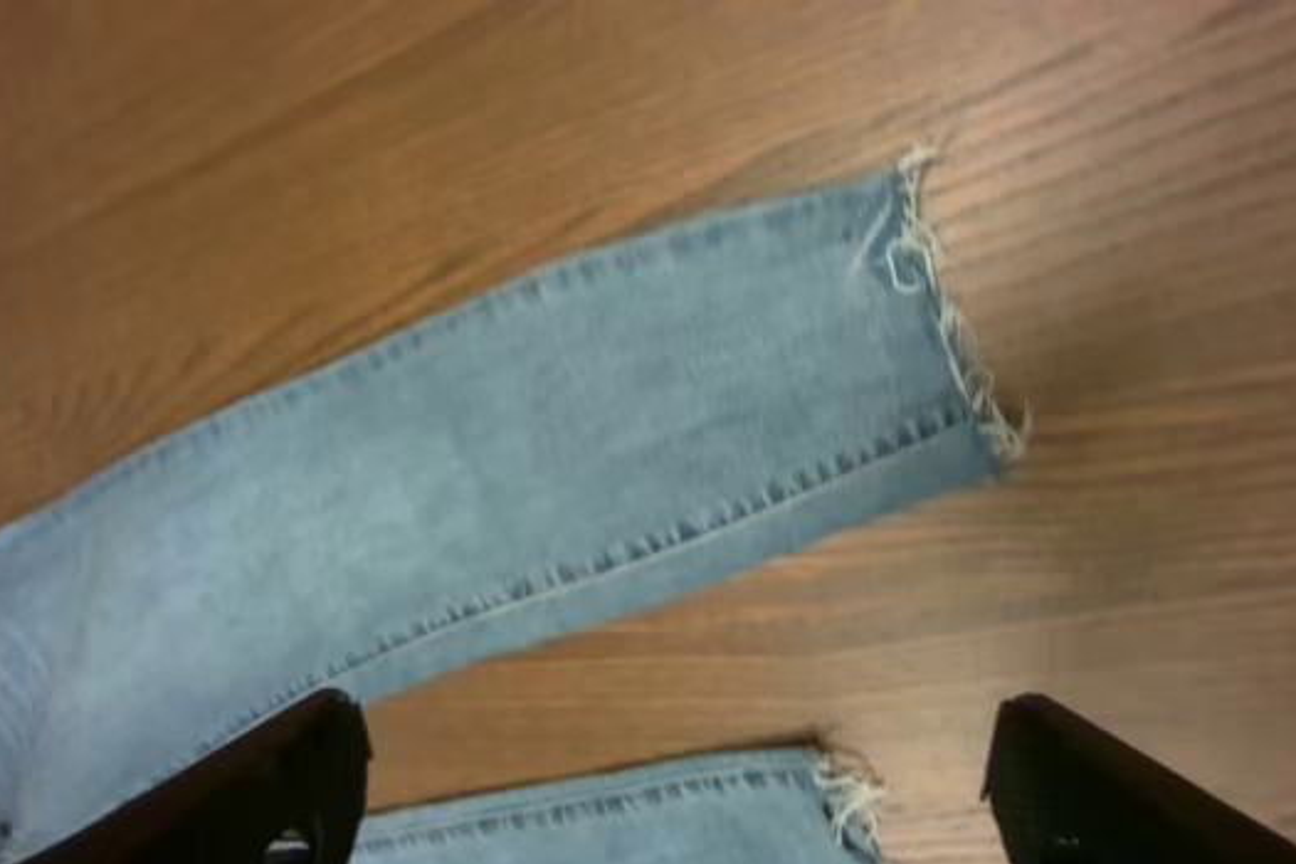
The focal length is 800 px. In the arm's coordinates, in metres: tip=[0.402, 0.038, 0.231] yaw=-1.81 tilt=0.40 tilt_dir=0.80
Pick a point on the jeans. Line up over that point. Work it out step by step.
Jeans: pixel (697, 396)
Spot straight below the gripper: (892, 400)
Error right in the image ≈ -0.082 m
Error up in the image ≈ -0.003 m
Image right, in the arm's axes = (cos(yaw), sin(yaw)) = (cos(-1.81), sin(-1.81)) = (-0.237, -0.972)
Image up, in the arm's axes = (-sin(yaw), cos(yaw)) = (0.972, -0.237)
Move = error right × image right + error up × image up = -0.082 × (-0.237, -0.972) + (-0.003) × (0.972, -0.237) = (0.017, 0.080) m
Goal = tip + move = (0.402, 0.038) + (0.017, 0.080) = (0.419, 0.118) m
Distance to move = √(0.017² + 0.080²) = 0.082 m
Lined up to begin with (within 0.02 m)? 0.082 ≥ 0.02, so no
